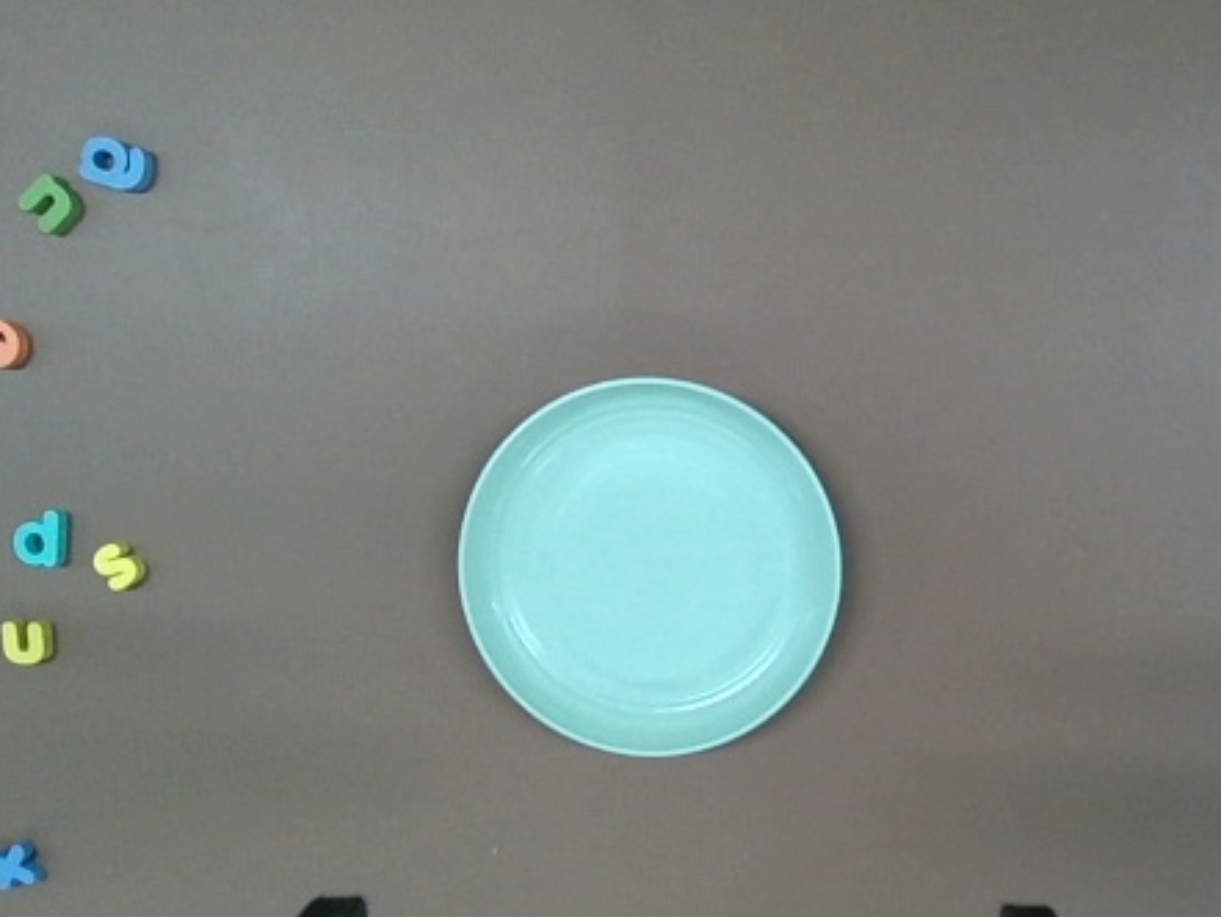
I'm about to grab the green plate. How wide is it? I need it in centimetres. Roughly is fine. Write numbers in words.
Twenty centimetres.
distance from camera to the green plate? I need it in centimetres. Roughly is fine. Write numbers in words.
Fifty-seven centimetres.
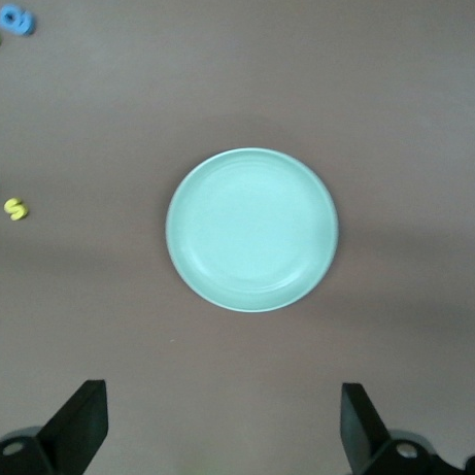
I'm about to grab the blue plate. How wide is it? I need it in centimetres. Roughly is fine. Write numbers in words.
Twenty centimetres.
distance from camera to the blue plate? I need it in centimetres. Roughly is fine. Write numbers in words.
Forty-nine centimetres.
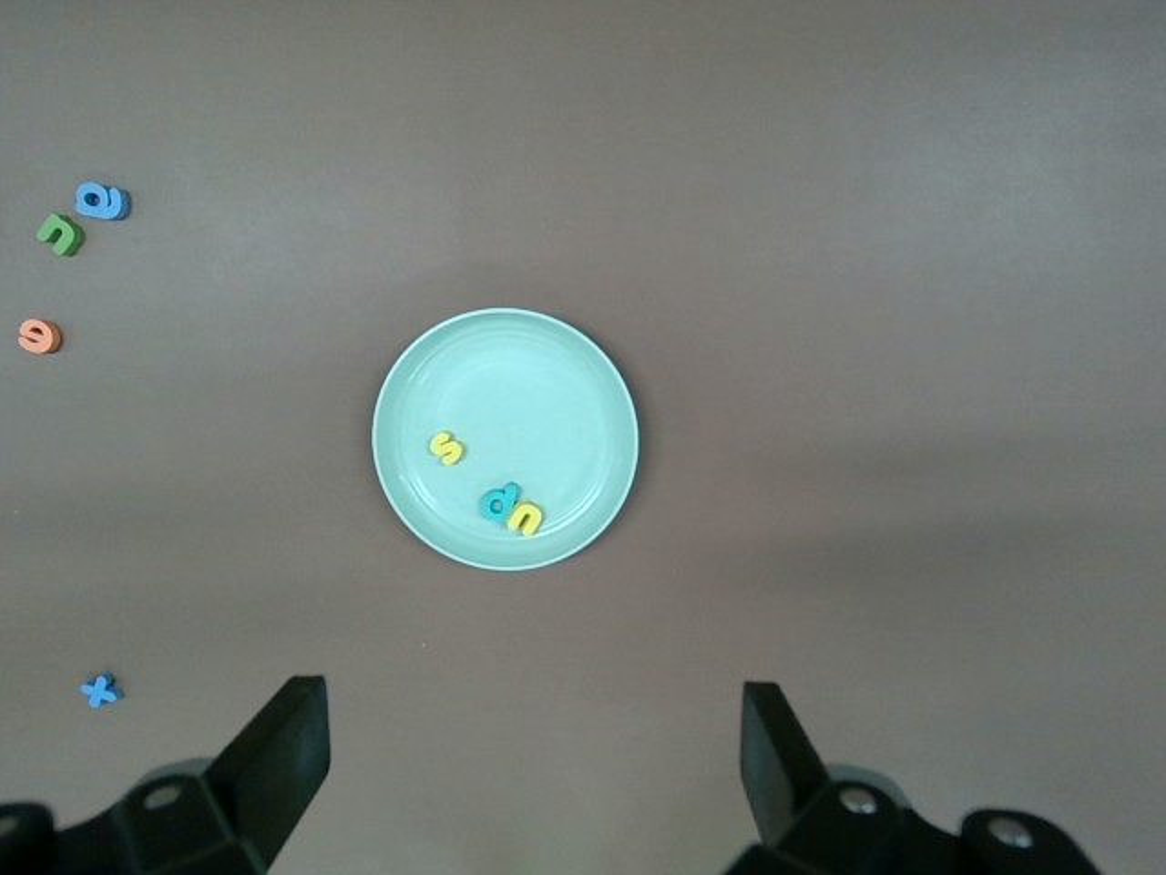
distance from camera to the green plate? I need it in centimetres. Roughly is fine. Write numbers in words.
Fifty-four centimetres.
